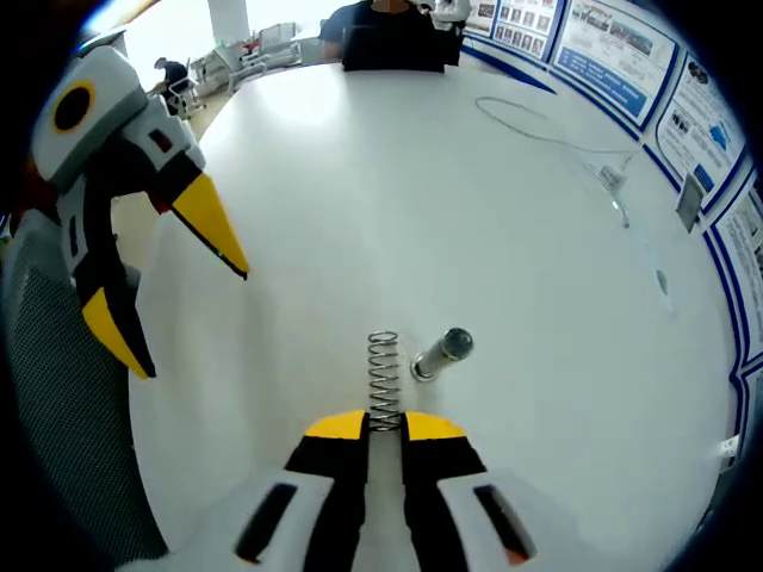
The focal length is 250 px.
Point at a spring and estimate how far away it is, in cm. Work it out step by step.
Location: (383, 375)
Edge pixels: (369, 381), (399, 381)
Size in the image = 399 - 369 = 30 px
True size ≈ 1.6 cm
Distance from the camera = focal length * true size / size in the image = 250 * 1.6 / 30 = 13.3 cm
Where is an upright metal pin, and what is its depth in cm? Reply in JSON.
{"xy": [440, 353], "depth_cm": 8.6}
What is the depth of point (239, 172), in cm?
19.9
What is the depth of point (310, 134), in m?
0.23
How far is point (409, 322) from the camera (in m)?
0.14
